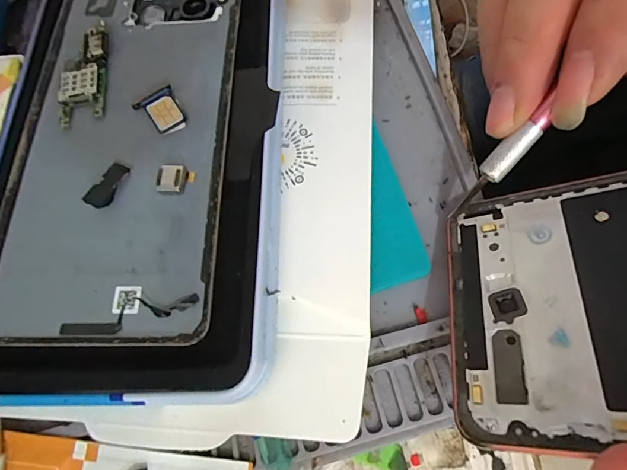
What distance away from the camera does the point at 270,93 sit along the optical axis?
13.1cm

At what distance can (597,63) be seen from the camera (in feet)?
0.327

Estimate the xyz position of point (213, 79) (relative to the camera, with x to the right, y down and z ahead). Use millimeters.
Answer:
(-36, -56, 140)

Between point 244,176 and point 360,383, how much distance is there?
73mm

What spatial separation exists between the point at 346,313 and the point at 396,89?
94 mm

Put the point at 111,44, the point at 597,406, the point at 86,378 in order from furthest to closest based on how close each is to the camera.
the point at 111,44 → the point at 86,378 → the point at 597,406

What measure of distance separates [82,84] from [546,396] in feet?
0.576

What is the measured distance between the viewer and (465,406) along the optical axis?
10.5cm

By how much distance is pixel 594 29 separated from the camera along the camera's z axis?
99 mm

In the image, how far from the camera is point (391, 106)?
15.3 cm

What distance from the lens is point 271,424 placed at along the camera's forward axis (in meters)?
0.110

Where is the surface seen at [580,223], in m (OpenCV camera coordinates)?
(0.079, -0.004, 0.112)

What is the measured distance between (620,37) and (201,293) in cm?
13.2

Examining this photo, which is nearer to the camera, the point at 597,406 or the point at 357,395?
the point at 597,406

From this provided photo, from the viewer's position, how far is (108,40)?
0.493ft

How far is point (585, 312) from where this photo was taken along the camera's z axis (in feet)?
0.329

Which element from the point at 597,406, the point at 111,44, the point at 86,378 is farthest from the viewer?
the point at 111,44

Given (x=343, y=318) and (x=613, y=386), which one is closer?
(x=613, y=386)

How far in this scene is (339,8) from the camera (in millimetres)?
163

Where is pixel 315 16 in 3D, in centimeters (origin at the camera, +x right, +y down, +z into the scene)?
(0.1, -9.2, 16.2)

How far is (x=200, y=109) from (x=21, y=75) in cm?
7.3

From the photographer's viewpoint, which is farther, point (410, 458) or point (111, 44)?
point (111, 44)

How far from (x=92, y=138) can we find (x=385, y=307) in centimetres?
11.7
